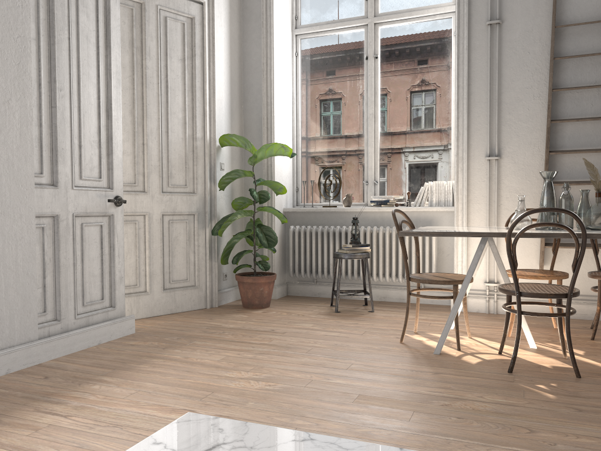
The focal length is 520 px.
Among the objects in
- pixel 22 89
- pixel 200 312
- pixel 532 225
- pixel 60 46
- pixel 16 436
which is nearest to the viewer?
pixel 16 436

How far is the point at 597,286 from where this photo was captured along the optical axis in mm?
3848

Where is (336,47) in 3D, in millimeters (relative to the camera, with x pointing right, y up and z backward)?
(387, 1957, -5576)

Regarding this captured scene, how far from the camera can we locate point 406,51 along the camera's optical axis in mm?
5292

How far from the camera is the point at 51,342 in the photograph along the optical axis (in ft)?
10.5

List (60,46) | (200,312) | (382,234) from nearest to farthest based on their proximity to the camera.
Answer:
1. (60,46)
2. (200,312)
3. (382,234)

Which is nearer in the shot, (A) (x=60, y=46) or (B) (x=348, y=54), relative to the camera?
(A) (x=60, y=46)

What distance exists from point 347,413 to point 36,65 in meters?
2.70

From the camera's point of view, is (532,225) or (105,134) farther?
(105,134)

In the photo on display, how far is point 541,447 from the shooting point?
1989mm

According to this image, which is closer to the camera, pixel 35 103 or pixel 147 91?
pixel 35 103

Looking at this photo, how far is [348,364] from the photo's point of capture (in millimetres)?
3075

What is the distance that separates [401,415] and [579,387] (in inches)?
40.9

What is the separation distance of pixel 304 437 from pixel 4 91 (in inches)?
107

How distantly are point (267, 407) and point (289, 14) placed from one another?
453 centimetres

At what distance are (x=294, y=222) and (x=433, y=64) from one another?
213 cm

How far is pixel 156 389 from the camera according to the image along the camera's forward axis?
2.66 m

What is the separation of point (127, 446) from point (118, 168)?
2.30 meters

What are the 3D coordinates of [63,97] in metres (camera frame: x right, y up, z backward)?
(-1.52, 0.84, -3.33)

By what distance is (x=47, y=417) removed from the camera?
230cm

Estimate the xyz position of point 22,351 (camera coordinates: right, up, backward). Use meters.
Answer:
(-1.61, -0.70, -3.01)

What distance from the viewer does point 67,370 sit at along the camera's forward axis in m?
2.99

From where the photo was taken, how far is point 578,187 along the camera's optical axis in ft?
14.1
